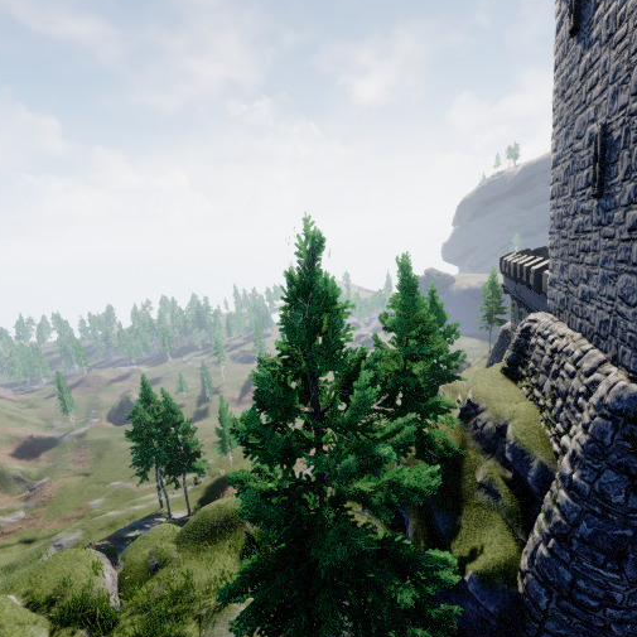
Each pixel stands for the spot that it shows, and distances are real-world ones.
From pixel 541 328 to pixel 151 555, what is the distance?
67.8 ft

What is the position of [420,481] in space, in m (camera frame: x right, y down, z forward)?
(2.13, 3.41, 8.21)

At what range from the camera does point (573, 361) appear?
530 inches

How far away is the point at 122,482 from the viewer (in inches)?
2376

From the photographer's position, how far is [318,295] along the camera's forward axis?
809 cm

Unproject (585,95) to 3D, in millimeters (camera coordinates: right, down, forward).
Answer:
(8670, -7172, 13756)

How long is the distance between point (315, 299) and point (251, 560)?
5.57 metres

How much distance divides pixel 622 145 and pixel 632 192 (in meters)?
1.49

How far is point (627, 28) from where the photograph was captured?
35.2ft

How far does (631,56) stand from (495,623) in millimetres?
15745

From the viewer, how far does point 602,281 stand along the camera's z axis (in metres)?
12.4

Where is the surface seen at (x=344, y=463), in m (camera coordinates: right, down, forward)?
(0.46, 2.56, 6.90)

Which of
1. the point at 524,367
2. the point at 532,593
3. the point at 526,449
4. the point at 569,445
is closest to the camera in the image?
the point at 532,593

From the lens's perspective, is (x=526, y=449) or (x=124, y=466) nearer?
(x=526, y=449)

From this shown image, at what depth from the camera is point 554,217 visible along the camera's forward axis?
1774cm

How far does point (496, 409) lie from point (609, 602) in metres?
7.85

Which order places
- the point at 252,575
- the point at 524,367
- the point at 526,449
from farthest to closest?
1. the point at 524,367
2. the point at 526,449
3. the point at 252,575

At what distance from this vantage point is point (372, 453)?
24.2 ft

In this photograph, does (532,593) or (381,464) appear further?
(532,593)

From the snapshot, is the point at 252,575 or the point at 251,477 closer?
the point at 252,575

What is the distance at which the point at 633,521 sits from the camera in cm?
954

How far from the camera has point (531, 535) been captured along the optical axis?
1206cm

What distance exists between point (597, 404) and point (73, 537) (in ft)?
169
